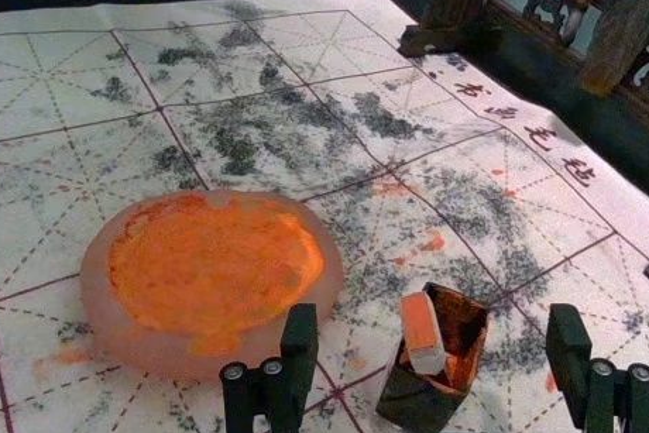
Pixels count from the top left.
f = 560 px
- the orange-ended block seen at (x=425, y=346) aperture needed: 11 mm
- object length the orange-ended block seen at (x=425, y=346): 26 mm
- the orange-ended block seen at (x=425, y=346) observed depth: 168 mm
